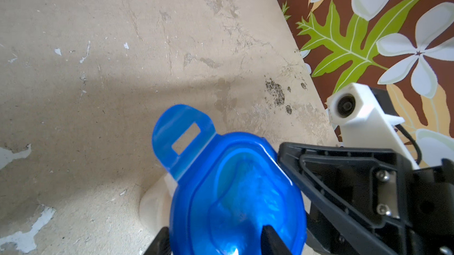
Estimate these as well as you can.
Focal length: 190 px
Q: Should the arm shift up or down, in the image from its camera, to be aimed at the blue lid located at 234,194?
A: up
Q: how much left or right till im lined up with the blue lid located at 234,194
Give it in centimeters. Round it.
A: right: 1 cm
Q: Given the gripper's current pointing direction, how far ahead of the fingertips is the blue lid located at 234,194 in centimeters? Round it.
A: 1 cm
